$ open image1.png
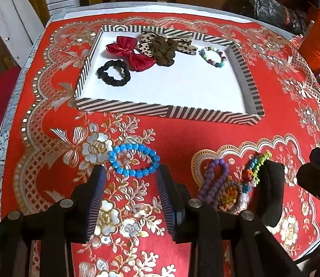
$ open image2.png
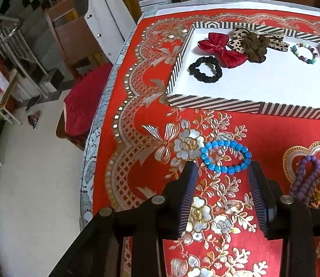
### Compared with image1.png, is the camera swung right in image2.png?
No.

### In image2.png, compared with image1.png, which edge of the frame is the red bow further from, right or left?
Left.

